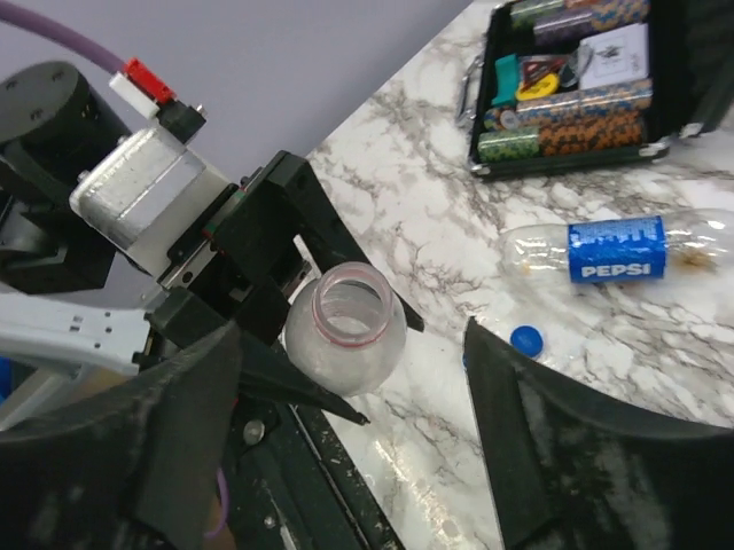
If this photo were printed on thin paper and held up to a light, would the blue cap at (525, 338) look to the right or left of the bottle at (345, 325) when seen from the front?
right

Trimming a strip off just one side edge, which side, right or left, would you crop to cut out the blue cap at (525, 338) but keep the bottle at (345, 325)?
right

